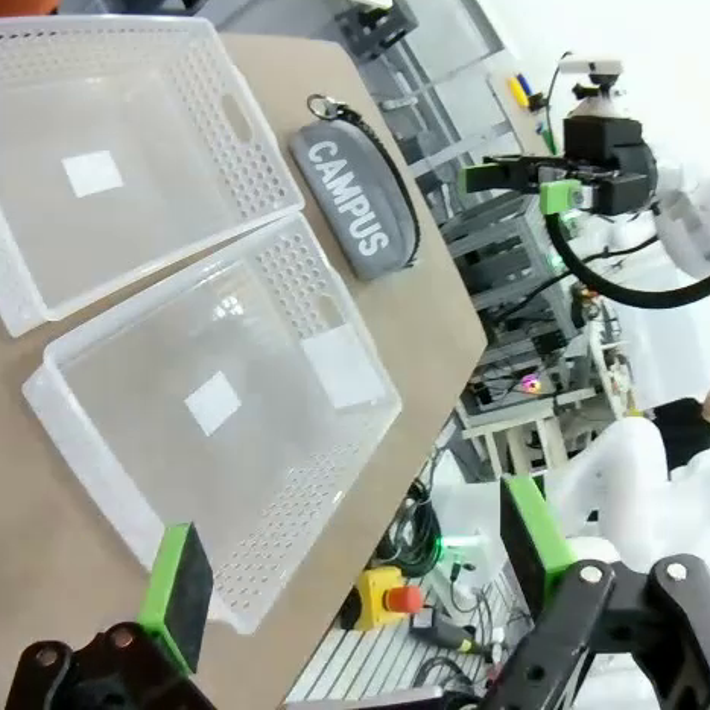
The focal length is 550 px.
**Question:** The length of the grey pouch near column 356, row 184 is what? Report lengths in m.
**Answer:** 0.233 m.

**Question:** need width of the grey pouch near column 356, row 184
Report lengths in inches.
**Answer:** 3.9 in.

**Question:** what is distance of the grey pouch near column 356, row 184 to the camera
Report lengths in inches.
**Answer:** 25.2 in.

